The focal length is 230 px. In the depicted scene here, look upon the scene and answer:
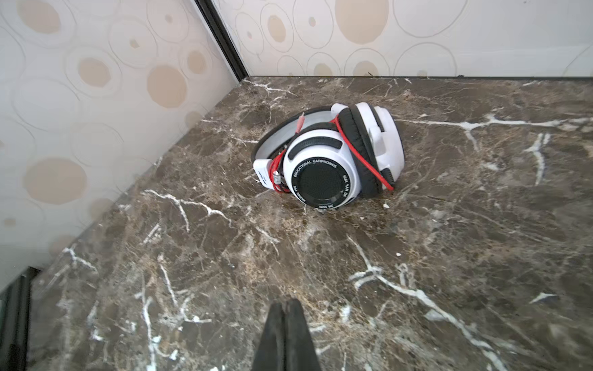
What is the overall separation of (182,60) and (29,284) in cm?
60.7

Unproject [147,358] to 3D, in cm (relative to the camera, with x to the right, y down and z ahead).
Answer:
(-18.1, 19.6, 27.0)

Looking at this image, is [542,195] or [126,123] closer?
[542,195]

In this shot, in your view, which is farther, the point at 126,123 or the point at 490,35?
the point at 126,123

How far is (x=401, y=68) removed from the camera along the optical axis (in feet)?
1.445

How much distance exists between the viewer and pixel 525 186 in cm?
23.6

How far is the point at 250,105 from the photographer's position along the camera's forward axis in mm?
571

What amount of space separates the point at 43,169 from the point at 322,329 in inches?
26.09

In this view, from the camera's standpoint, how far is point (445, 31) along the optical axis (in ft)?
1.191

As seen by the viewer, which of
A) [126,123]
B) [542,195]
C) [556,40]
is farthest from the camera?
[126,123]

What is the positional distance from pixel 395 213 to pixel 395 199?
0.061 ft

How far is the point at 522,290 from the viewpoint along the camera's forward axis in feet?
0.629

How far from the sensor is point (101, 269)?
0.402 meters

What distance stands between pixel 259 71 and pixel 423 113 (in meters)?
0.526

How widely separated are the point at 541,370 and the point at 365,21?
47.7 centimetres

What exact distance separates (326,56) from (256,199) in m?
0.364

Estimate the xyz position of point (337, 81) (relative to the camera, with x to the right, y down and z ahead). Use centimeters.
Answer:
(8.7, -20.7, 48.5)

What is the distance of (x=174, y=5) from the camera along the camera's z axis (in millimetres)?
576

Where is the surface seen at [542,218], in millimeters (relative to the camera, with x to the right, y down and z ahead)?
(220, 27, 215)

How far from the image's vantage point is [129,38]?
1.734ft

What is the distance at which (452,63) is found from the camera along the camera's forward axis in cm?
38.6

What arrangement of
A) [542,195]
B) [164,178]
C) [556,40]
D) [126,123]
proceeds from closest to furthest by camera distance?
[542,195], [556,40], [164,178], [126,123]
